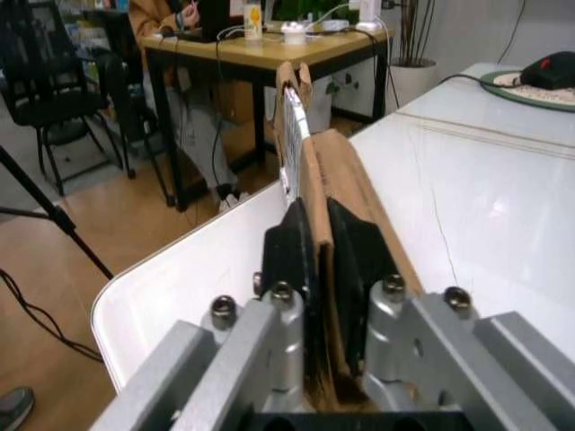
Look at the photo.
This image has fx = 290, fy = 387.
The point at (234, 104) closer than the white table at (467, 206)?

nope

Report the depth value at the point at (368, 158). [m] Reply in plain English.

From the viewpoint of this photo, the point at (368, 158) is 0.305 m away.

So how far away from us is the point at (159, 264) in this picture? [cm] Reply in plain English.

From the viewpoint of this photo, the point at (159, 264) is 19.9 cm away.

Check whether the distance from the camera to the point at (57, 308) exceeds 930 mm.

yep

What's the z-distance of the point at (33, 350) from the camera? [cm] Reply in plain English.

The point at (33, 350) appears at a camera distance of 111.4 cm.

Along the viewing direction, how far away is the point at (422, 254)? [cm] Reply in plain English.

The camera is separated from the point at (422, 254) by 19.6 cm.

